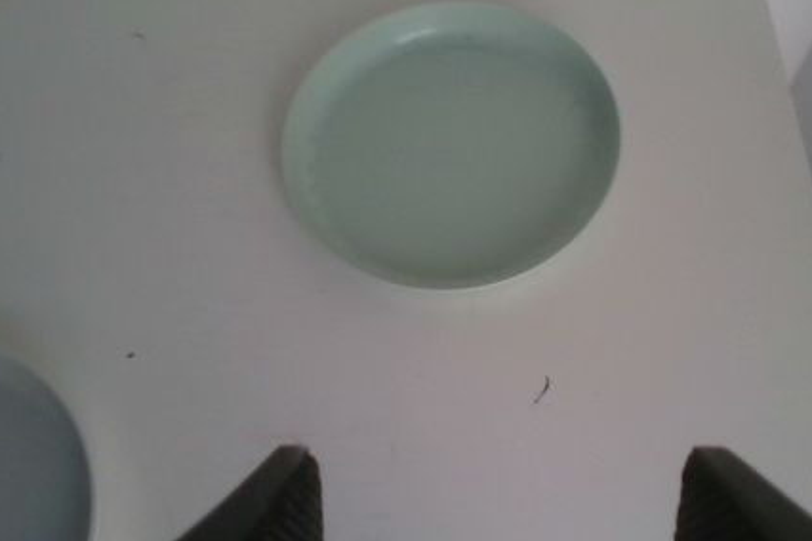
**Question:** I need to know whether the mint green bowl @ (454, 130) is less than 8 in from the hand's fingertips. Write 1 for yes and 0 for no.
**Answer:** 0

